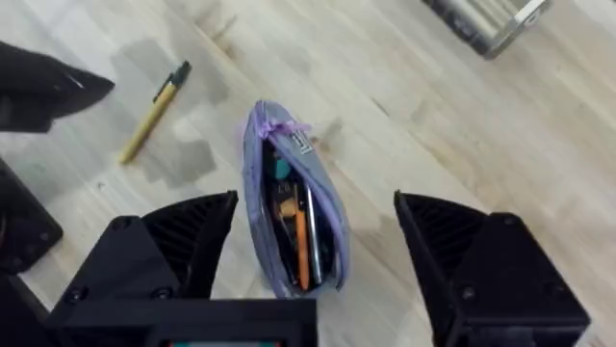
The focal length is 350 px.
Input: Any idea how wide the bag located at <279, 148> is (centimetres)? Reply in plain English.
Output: The width of the bag located at <279, 148> is 9 centimetres.
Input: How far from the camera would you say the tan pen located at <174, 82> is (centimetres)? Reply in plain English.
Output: The camera sees the tan pen located at <174, 82> at a depth of 44 centimetres.
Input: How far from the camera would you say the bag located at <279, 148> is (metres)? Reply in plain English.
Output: The depth of the bag located at <279, 148> is 0.35 metres.
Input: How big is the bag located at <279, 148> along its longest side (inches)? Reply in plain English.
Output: Tip to tip, the bag located at <279, 148> measures about 9 inches.
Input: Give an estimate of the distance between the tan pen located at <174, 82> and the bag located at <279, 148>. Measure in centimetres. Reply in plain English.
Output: Going straight from the tan pen located at <174, 82> to the bag located at <279, 148> covers 19 centimetres.
